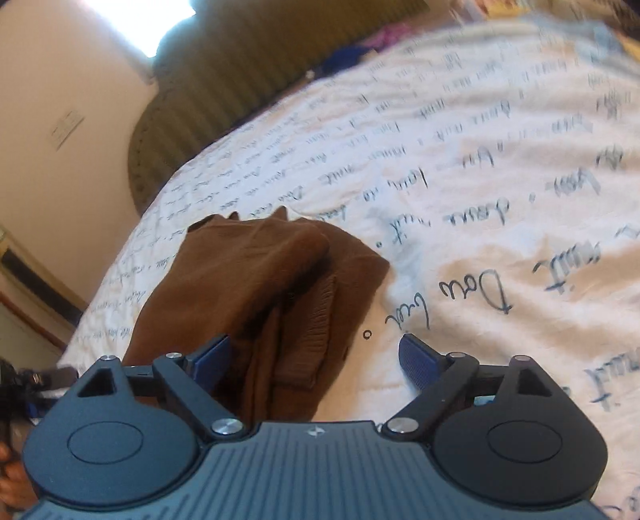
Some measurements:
Q: Camera distance of the spot at pixel (385, 363)?
A: 4.4 cm B: 15.1 cm C: 8.2 cm
A: B
Q: what is distance of the spot at pixel (151, 43) to the camera
A: 119.1 cm B: 171.7 cm C: 82.6 cm
A: C
Q: Looking at this photo, what's the depth of the spot at pixel (377, 122)?
A: 10.2 cm B: 64.4 cm C: 18.8 cm D: 34.8 cm
A: D
Q: Give the depth of the spot at pixel (514, 262) relative to the camera.
A: 8.6 cm B: 21.3 cm C: 13.5 cm
A: C
Q: Looking at this photo, is the spot at pixel (282, 293) farther from the camera than the spot at pixel (507, 119)?
A: Yes B: No
A: B
Q: distance from the spot at pixel (449, 258) to the spot at pixel (282, 293)?
A: 14.8 cm B: 9.2 cm C: 24.0 cm D: 38.7 cm
A: B
Q: How far is the spot at pixel (151, 43) away from the spot at pixel (385, 363)?
A: 199.8 cm B: 136.8 cm
A: B
Q: how far is it the spot at pixel (377, 122) to the spot at pixel (514, 262)
A: 58.0 cm B: 28.2 cm
A: B
